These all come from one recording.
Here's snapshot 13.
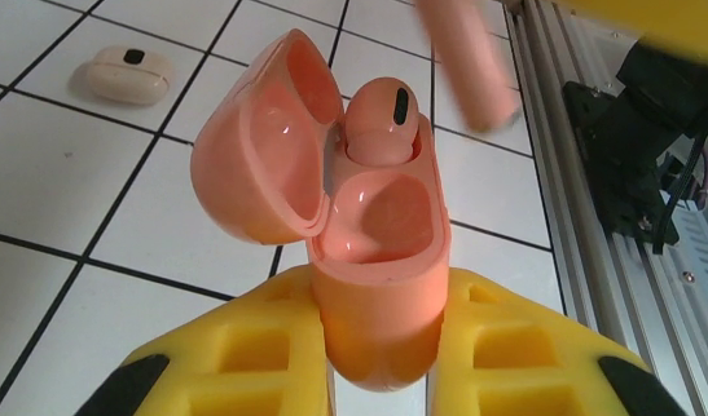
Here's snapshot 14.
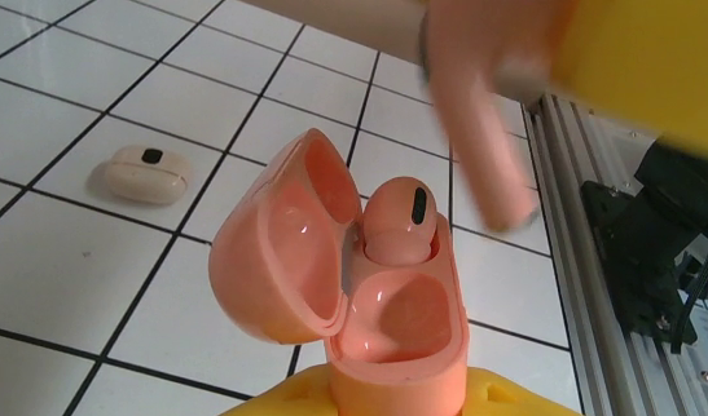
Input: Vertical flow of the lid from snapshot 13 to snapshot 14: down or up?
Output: down
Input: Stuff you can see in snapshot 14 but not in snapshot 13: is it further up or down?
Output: up
